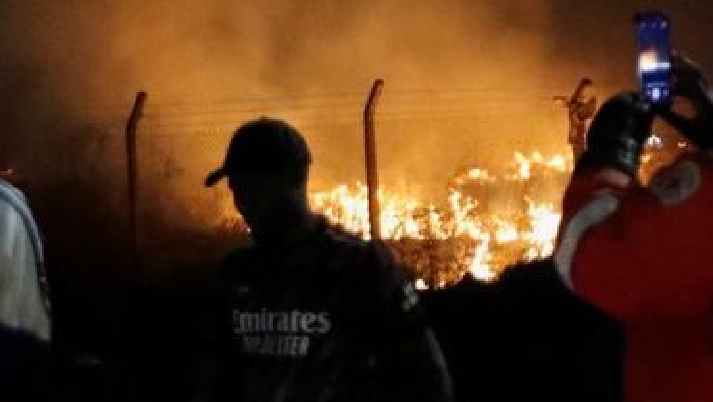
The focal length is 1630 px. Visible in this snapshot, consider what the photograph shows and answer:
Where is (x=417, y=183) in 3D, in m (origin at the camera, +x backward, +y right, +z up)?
(-19.00, 0.71, 0.20)

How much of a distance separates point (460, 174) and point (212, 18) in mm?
6999

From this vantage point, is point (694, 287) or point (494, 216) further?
point (494, 216)

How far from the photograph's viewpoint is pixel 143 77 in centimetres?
2428

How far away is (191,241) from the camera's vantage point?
50.7 feet

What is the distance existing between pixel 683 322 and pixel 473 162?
16526 millimetres

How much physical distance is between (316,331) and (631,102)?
133 cm

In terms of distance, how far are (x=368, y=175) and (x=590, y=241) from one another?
979 centimetres

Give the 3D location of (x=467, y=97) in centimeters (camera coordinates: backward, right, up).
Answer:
(-1876, 127, 119)

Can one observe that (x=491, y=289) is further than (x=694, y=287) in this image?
Yes

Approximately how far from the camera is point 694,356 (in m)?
3.14

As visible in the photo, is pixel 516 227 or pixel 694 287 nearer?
pixel 694 287

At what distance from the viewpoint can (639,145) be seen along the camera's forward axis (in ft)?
10.6

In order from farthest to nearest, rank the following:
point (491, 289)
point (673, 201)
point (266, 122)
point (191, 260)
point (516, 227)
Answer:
point (516, 227) > point (191, 260) > point (491, 289) > point (266, 122) > point (673, 201)

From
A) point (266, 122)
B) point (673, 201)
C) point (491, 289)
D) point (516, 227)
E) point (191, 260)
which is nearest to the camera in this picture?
point (673, 201)

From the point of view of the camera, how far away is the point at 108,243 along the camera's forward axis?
14.2 m

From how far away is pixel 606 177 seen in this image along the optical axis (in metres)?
3.16

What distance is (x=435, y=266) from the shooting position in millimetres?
15500

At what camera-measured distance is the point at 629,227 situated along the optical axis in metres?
3.02

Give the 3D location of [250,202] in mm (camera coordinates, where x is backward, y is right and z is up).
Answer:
(-4421, -288, -5)

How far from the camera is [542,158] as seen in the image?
66.1 ft

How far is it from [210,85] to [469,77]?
4.00 metres

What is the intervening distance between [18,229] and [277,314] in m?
2.00
